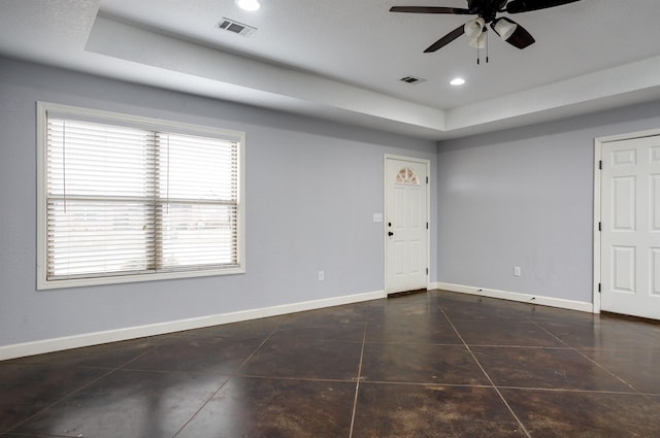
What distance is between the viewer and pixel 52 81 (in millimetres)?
3248

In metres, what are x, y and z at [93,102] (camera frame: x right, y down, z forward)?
(-2.21, -1.09, 3.42)

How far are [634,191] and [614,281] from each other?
1110 mm

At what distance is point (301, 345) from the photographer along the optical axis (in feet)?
11.2

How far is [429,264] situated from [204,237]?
378 cm

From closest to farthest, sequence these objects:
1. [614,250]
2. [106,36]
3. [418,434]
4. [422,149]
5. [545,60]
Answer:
[418,434] → [106,36] → [545,60] → [614,250] → [422,149]

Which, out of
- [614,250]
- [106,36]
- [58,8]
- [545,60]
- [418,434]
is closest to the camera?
[418,434]

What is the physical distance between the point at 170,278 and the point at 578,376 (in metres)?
3.70

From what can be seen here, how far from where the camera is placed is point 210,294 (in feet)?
13.3

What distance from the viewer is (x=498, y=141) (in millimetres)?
5555

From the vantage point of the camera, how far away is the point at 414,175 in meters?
6.03

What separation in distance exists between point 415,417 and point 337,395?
1.73 ft

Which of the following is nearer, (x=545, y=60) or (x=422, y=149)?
(x=545, y=60)

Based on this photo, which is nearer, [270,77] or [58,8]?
[58,8]

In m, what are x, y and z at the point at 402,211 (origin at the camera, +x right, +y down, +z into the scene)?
(1.16, -0.12, 5.86)

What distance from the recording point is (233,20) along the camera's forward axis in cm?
299

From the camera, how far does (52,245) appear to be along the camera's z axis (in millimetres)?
3277

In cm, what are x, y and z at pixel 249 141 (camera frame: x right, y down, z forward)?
(-96, -91, 433)

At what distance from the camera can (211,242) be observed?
4.15 meters

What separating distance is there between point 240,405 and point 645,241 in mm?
4690

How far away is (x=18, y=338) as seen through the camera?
122 inches

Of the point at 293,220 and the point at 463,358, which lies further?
the point at 293,220

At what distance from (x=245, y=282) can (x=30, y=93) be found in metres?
2.68
